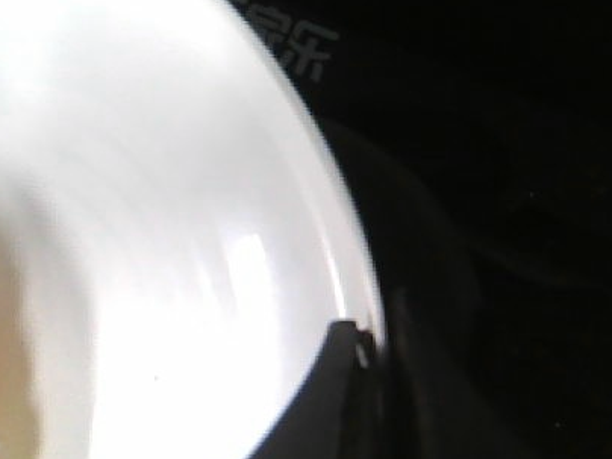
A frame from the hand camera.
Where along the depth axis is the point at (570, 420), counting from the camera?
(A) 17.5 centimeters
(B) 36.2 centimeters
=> (A) 17.5 centimeters
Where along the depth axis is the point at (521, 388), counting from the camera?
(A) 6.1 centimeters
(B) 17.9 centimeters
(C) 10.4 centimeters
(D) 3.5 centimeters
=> (B) 17.9 centimeters
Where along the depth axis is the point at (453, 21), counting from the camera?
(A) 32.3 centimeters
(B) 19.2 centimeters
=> (B) 19.2 centimeters
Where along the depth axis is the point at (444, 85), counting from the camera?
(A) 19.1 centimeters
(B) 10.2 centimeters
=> (A) 19.1 centimeters
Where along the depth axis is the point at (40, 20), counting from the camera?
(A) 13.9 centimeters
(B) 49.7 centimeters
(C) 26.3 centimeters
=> (A) 13.9 centimeters
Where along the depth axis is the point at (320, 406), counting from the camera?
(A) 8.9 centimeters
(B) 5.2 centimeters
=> (A) 8.9 centimeters
